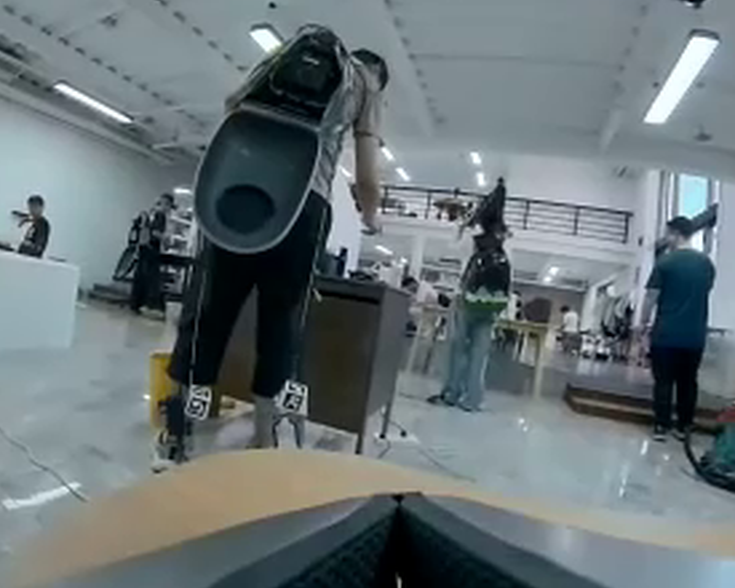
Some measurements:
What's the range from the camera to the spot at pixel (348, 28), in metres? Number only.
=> 3.09
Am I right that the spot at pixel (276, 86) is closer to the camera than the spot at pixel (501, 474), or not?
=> Yes
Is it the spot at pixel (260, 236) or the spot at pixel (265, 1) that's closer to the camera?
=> spot at pixel (260, 236)
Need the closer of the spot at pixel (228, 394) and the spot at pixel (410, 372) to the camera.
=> spot at pixel (228, 394)
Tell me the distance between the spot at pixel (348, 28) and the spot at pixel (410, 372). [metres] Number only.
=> 3.36
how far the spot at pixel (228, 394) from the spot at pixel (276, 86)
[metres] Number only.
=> 1.36
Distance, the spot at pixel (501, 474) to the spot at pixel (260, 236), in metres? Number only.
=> 1.52
